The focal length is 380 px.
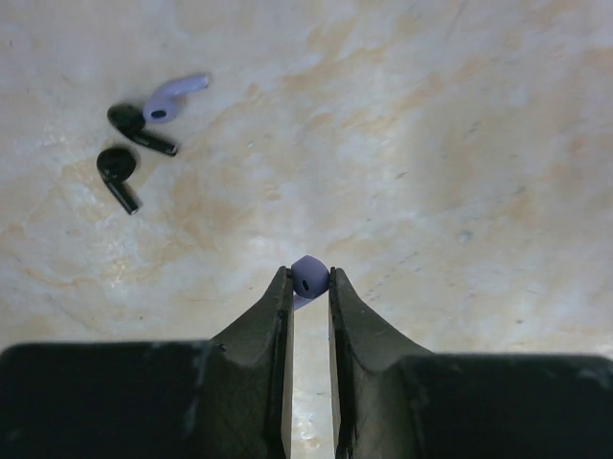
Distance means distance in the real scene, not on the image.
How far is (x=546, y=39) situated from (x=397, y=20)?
0.278 ft

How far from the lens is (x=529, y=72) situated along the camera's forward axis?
0.201 meters

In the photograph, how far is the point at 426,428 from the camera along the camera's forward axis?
1.24 inches

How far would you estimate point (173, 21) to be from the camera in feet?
0.532

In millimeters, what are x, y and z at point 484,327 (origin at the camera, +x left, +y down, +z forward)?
(-122, 69, 263)

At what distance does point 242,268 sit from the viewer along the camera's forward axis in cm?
21.1

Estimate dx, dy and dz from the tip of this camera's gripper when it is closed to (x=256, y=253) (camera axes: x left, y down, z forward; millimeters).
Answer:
(32, -6, 60)

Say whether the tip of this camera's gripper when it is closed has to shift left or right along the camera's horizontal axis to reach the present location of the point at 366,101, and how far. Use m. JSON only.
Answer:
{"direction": "right", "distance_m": 0.027}

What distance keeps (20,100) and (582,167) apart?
0.304m

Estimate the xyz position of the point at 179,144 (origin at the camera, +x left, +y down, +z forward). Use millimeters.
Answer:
(64, -41, 181)

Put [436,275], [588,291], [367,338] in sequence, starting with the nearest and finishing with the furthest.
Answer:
1. [367,338]
2. [436,275]
3. [588,291]

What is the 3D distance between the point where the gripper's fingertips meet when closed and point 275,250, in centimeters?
6.6

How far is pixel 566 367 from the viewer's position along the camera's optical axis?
1.28 inches

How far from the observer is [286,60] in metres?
0.176

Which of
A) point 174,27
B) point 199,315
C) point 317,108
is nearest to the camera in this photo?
point 174,27

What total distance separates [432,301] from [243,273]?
0.124 metres

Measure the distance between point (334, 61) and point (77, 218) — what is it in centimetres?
14.9

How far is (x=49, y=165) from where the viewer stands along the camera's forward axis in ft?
0.568

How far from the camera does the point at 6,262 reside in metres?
0.185

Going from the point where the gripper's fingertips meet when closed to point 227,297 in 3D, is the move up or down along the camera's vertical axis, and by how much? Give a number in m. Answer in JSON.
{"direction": "down", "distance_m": 0.020}

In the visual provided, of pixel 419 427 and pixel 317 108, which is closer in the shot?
pixel 419 427

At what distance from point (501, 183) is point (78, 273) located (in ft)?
0.797

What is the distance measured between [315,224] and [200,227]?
0.062 m

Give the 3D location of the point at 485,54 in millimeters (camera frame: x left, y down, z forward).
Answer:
(-90, -91, 193)

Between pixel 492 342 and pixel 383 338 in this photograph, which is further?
pixel 492 342

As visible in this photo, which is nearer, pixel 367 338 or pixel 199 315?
pixel 367 338

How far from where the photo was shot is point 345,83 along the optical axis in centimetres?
18.5
